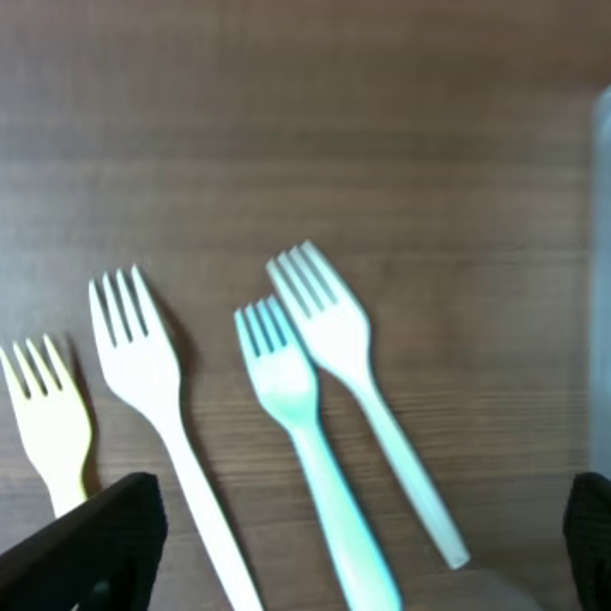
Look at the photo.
1. Left or right of the claw is the fork at (314, 293)?
From the hand's current position, the fork at (314, 293) is to the left.
